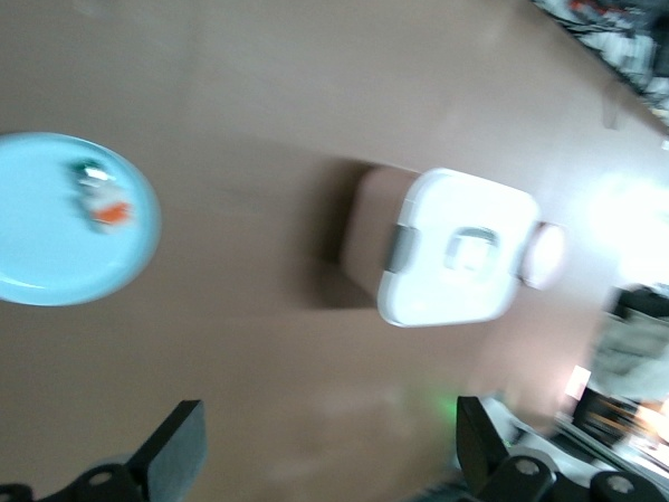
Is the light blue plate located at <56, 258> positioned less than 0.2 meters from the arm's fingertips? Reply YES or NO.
NO
